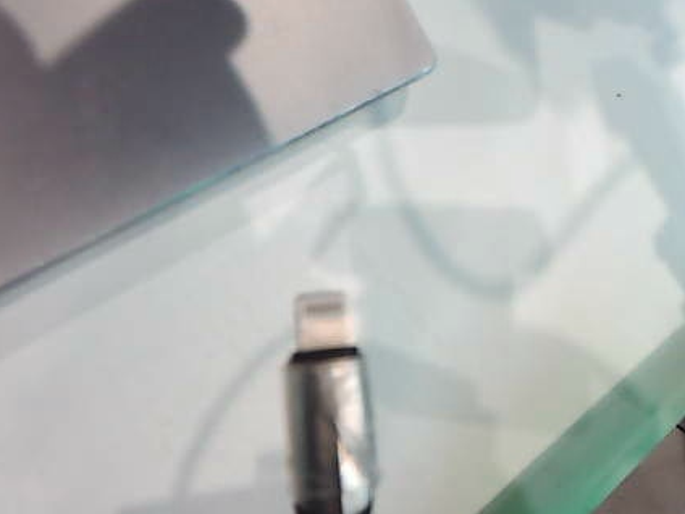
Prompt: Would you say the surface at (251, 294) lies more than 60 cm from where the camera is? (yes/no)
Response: no

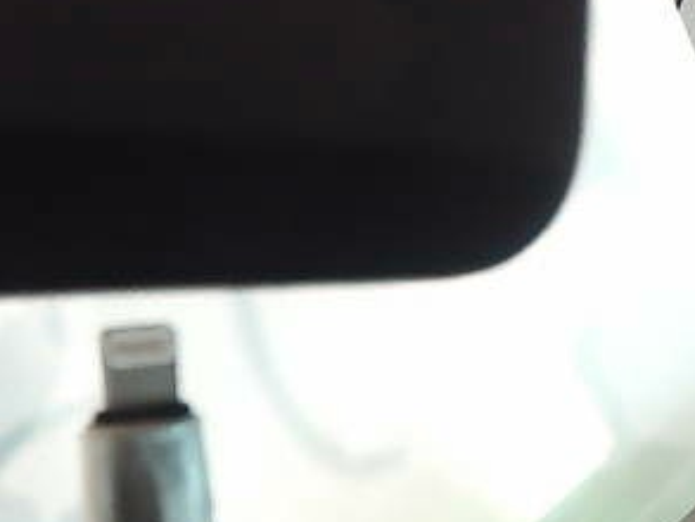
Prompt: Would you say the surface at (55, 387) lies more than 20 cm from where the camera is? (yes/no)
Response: yes

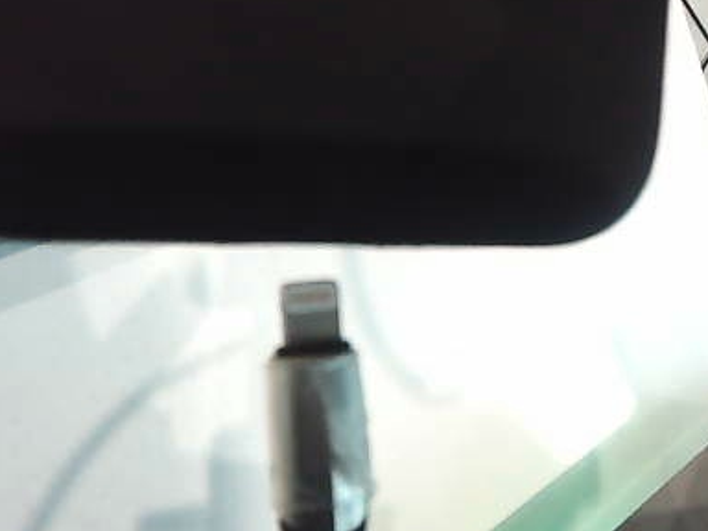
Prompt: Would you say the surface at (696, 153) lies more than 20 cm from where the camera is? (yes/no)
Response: yes

